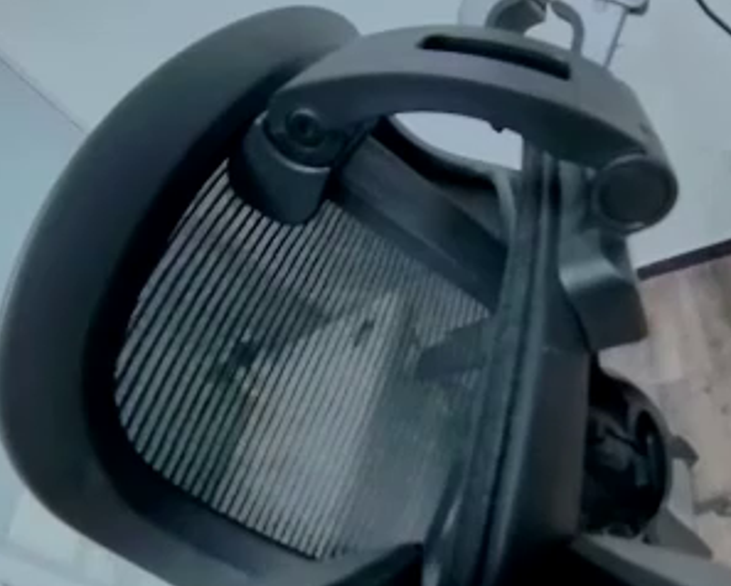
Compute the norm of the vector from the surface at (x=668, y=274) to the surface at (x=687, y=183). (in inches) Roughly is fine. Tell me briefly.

It comes to 13 in.

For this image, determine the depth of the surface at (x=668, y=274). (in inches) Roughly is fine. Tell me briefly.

About 39 in.

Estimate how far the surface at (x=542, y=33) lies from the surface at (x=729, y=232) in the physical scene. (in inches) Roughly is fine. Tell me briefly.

Around 32 in, point to point.

